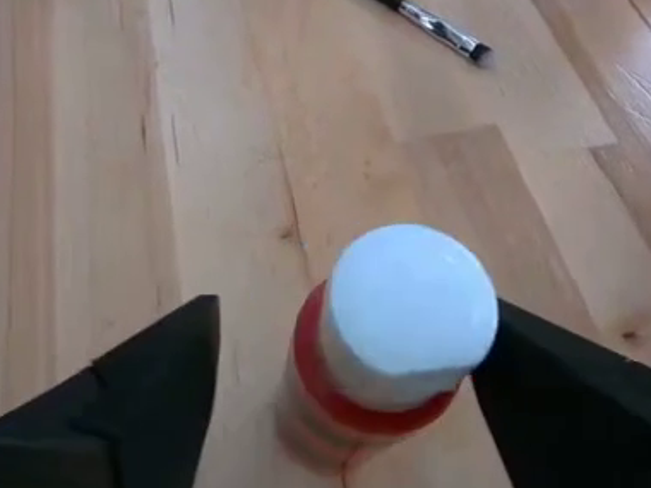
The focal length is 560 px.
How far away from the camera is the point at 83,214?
0.207 meters

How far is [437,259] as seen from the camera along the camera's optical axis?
9.2 centimetres

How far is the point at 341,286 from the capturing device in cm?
9.0

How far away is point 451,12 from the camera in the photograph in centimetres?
25.8

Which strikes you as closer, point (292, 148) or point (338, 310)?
point (338, 310)

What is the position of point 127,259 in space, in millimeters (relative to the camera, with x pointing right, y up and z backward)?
(-72, -6, -199)

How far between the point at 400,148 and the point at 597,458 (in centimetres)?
16.6

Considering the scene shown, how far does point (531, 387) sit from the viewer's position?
85 millimetres

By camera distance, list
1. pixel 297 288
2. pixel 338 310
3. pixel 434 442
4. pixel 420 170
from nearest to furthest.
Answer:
1. pixel 338 310
2. pixel 434 442
3. pixel 297 288
4. pixel 420 170

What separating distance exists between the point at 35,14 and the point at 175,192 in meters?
0.129

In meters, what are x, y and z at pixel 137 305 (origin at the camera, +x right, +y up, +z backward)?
(-0.065, -0.021, -0.191)

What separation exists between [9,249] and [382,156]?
146 millimetres

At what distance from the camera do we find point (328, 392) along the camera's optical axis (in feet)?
0.322

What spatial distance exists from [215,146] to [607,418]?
18.3 centimetres

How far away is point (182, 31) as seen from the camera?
0.252 meters

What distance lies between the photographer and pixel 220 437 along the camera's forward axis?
0.173 metres

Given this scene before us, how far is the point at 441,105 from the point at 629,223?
0.085m

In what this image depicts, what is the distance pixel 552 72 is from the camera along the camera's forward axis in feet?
0.794

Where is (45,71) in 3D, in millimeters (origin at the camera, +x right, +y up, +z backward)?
(-125, 77, -240)

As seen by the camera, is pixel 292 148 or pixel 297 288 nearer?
pixel 297 288

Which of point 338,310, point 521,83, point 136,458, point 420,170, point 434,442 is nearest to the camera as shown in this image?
point 136,458

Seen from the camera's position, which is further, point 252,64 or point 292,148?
point 252,64

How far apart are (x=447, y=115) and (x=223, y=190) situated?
0.097 m
